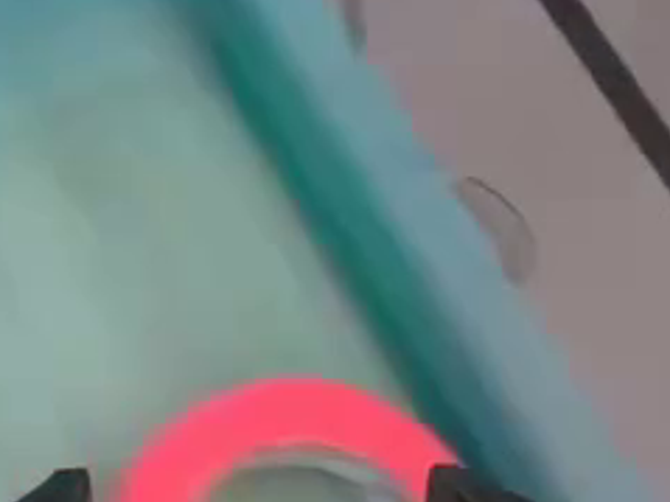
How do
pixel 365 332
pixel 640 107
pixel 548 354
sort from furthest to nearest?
pixel 640 107
pixel 365 332
pixel 548 354

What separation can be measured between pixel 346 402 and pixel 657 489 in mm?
1155

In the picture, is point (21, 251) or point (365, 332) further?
point (365, 332)

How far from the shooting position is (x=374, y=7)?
1.443 m

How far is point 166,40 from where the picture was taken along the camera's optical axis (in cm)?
30.9

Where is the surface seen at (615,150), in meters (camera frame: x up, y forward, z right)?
(0.147, 1.491, 0.414)

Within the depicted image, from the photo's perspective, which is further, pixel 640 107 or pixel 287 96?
pixel 640 107

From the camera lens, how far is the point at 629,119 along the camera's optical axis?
1.522 meters

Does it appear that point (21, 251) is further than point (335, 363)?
No

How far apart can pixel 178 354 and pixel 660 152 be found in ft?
4.472

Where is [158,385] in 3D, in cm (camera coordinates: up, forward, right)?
(-4.1, 27.0, -5.4)

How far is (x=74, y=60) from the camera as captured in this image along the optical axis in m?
0.295

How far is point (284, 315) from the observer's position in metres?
0.292

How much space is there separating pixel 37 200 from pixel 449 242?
0.126 meters

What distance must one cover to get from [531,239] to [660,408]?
0.295m

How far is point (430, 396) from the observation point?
294mm

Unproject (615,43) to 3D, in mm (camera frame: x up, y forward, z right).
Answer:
(321, 1570, 430)

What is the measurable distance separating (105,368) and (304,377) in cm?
6.3

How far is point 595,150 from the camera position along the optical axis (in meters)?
1.479

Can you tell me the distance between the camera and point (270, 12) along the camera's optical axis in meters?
0.276

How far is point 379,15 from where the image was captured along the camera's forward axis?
1.441m

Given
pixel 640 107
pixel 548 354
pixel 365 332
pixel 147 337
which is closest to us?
pixel 548 354

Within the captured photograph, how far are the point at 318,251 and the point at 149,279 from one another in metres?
0.056
